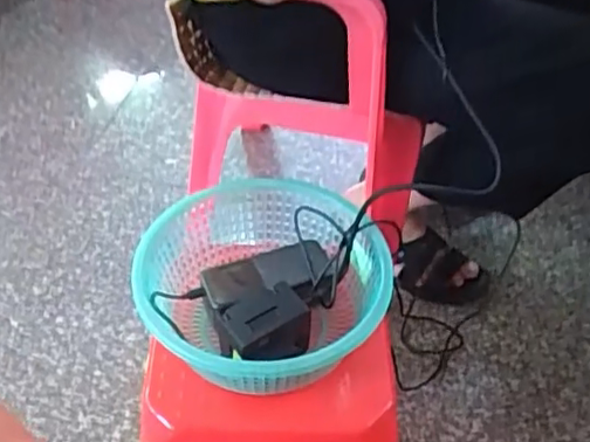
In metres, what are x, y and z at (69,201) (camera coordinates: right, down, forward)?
(-0.411, -0.034, 1.285)

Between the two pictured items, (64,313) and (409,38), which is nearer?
(409,38)

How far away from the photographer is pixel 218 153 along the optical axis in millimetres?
1039

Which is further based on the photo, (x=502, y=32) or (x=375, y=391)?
(x=502, y=32)

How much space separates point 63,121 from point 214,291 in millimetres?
929

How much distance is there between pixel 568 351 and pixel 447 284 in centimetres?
20.0

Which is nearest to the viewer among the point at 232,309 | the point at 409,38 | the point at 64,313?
the point at 232,309

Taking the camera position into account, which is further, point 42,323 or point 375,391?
point 42,323

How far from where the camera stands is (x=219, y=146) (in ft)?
3.33

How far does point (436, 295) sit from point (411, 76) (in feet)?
1.31

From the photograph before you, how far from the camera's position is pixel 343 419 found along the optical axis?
0.66 metres

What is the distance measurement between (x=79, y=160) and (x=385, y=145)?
682 millimetres

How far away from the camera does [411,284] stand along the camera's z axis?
110.9 cm

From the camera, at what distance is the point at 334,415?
0.66 m

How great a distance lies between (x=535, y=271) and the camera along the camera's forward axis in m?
1.18

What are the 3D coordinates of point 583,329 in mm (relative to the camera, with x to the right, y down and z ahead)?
(438, 166, 1093)

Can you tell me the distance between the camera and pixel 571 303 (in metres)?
1.13

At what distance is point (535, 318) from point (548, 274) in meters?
0.10

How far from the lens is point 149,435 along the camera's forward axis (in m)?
0.67

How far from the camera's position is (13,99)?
59.91 inches

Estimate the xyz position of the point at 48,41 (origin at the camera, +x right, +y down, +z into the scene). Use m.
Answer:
(-0.572, -0.413, 1.663)

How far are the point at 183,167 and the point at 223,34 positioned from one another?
46.5 centimetres

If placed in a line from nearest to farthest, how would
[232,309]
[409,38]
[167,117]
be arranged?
[232,309], [409,38], [167,117]
